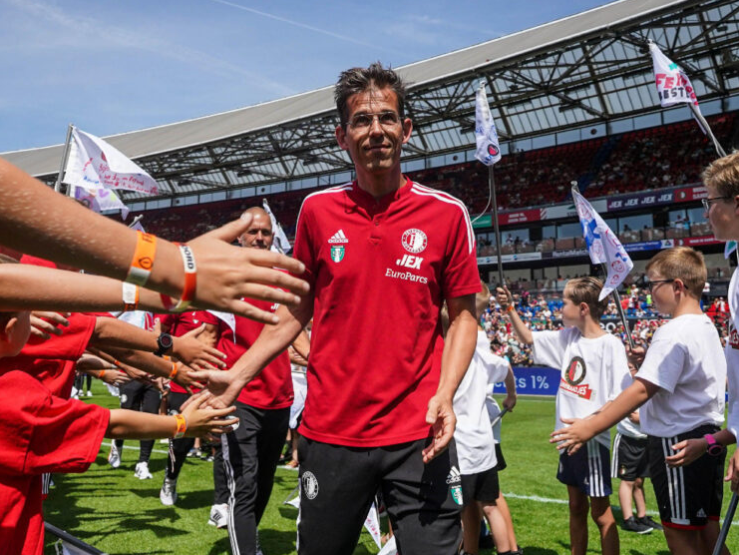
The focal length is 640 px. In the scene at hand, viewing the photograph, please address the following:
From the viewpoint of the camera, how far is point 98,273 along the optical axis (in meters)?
1.41

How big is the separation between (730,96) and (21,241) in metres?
40.8

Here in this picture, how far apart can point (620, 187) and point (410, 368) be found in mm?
39479

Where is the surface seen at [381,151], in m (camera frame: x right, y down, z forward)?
(0.05, -0.56, 2.85)

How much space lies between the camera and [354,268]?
9.04ft

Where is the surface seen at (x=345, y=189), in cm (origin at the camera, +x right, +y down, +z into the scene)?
(-11, -42, 303)

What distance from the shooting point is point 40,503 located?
2.38 m

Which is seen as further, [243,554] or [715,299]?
[715,299]

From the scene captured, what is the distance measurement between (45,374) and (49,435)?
0.82 metres

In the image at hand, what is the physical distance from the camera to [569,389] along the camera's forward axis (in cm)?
488

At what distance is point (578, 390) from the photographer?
15.8 feet

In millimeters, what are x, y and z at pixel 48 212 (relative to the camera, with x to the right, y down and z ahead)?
(-679, -138, 1363)

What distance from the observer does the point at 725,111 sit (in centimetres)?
3567

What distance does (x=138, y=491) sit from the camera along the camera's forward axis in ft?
25.3

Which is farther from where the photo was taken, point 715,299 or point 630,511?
point 715,299

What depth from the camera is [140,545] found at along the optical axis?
18.1 ft

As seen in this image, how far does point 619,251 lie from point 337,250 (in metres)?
5.46

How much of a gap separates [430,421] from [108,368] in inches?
112

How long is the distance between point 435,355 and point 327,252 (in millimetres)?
656

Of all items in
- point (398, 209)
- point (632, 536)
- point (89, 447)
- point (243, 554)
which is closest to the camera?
point (89, 447)

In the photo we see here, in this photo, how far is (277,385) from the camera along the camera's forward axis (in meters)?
4.88

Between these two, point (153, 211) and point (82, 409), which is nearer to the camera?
point (82, 409)

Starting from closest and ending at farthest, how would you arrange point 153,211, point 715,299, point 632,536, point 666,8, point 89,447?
point 89,447, point 632,536, point 666,8, point 715,299, point 153,211
